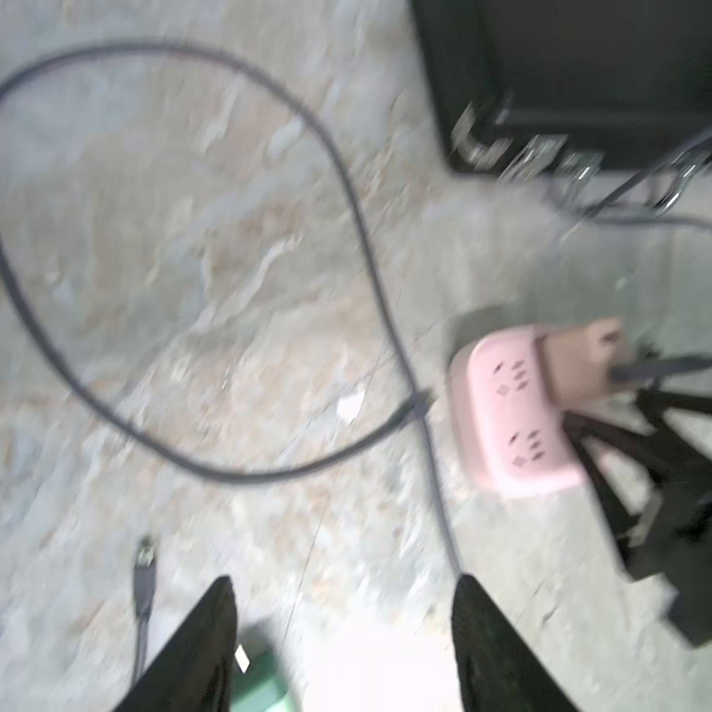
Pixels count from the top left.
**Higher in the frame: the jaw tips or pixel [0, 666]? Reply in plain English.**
In the frame, the jaw tips appear higher than pixel [0, 666].

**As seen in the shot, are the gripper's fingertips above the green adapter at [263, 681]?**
Yes.

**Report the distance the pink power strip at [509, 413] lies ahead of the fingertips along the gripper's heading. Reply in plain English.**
About 146mm along the axis.

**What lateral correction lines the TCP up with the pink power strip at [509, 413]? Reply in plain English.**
That's 103mm to the right.

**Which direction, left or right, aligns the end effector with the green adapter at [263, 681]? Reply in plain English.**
It's left for the green adapter at [263, 681].

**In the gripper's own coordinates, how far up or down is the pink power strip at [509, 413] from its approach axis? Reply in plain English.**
Move 50mm down.

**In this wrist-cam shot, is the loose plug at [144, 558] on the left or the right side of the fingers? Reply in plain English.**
Easy: left.

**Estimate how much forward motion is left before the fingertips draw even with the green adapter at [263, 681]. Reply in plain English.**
50mm along the approach axis.

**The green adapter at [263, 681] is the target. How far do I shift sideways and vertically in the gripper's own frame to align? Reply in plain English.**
It's 41mm to the left and 139mm down.

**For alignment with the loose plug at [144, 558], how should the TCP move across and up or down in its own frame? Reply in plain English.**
Shift 109mm to the left and 99mm down.

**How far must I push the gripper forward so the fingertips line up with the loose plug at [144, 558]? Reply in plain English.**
That'd be 87mm.

